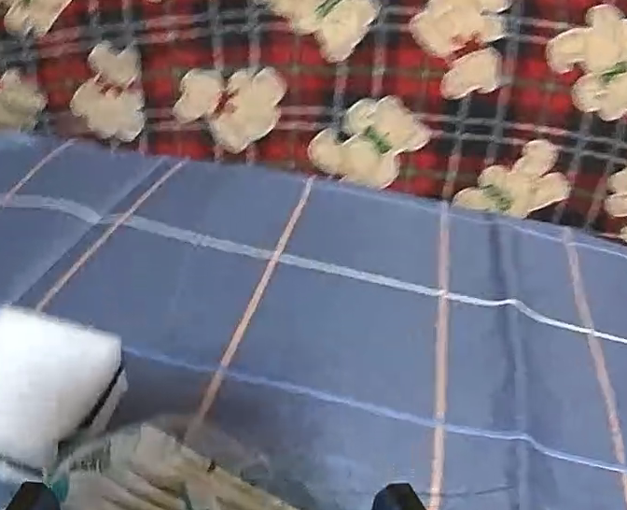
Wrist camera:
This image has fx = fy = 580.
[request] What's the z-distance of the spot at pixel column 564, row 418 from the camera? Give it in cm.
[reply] approx. 22.8 centimetres
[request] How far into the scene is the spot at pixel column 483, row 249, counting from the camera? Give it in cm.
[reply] approx. 33.9 centimetres
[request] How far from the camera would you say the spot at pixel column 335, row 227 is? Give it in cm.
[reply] approx. 34.0 centimetres
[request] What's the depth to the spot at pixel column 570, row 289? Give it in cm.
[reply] approx. 31.8 centimetres
